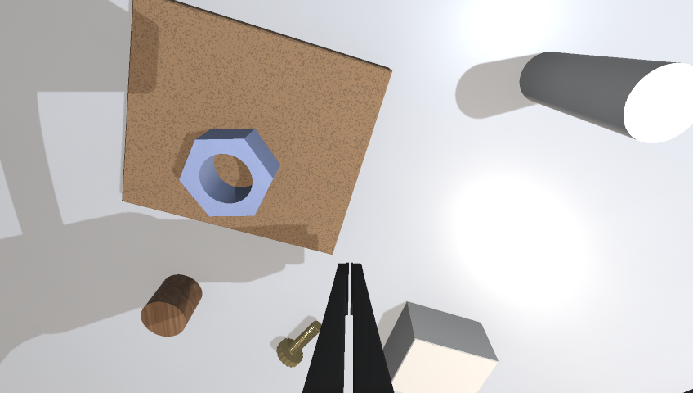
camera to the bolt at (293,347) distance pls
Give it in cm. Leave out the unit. 25.2
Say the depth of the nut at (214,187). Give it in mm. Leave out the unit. 185
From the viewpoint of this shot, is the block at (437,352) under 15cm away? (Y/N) N.
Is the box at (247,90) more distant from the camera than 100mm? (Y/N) Y.
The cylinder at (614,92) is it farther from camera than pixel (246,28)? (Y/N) N.
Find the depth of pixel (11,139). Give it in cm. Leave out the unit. 20.9
